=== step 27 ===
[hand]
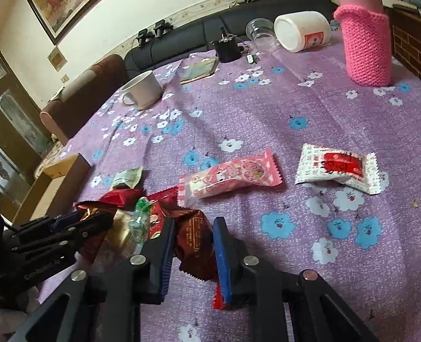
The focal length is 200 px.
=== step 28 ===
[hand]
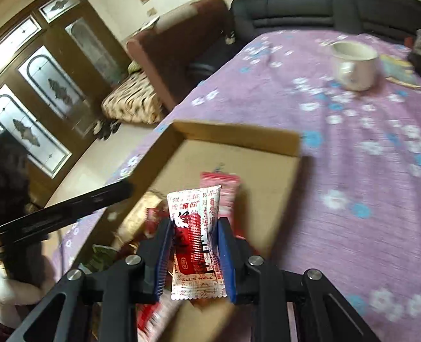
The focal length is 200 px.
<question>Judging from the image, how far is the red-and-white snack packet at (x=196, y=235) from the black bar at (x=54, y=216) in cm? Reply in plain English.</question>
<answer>They're about 9.8 centimetres apart.</answer>
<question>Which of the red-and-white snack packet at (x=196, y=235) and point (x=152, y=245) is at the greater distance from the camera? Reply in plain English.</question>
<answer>Farther: the red-and-white snack packet at (x=196, y=235)</answer>
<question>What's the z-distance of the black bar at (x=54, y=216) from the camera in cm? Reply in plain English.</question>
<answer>Looks like 9.9 centimetres.</answer>
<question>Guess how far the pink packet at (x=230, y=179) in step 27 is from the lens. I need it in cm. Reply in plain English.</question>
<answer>Looks like 15.8 centimetres.</answer>
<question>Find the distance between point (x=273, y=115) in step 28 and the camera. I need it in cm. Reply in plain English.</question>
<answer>26.8 centimetres.</answer>
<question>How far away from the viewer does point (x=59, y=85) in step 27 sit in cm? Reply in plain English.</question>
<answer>Maybe 192.7 centimetres.</answer>
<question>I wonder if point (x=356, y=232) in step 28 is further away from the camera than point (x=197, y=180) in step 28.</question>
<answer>No</answer>
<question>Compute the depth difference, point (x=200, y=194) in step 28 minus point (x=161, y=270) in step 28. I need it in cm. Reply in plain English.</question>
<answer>4.8 centimetres, approximately.</answer>
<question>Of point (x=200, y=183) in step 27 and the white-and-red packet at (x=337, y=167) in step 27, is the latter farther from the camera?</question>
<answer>No</answer>
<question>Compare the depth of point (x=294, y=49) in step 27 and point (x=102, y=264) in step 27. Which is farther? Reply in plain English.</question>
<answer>I'd go with point (x=294, y=49) in step 27.</answer>
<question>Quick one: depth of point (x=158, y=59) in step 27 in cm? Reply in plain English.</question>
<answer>Its depth is about 131.5 centimetres.</answer>
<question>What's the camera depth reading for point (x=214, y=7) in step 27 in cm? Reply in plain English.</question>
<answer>I'd estimate 113.5 centimetres.</answer>
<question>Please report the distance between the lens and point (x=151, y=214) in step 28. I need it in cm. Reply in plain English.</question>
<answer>Estimated at 22.7 centimetres.</answer>
